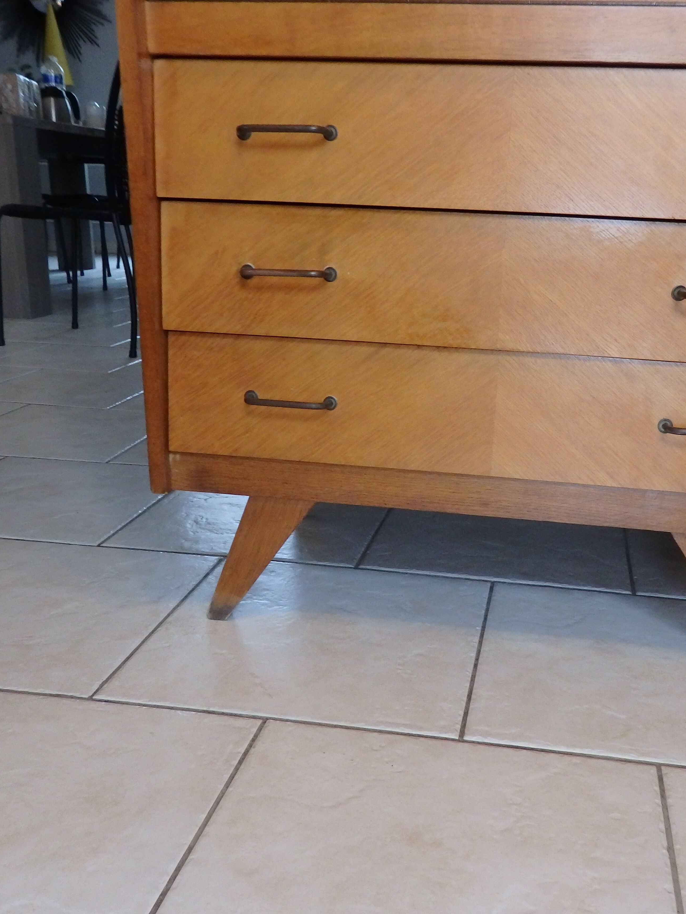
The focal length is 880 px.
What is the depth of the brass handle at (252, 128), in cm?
95.6
